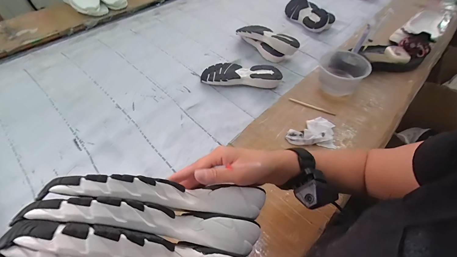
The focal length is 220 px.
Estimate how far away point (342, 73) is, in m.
0.602
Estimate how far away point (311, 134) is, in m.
0.541
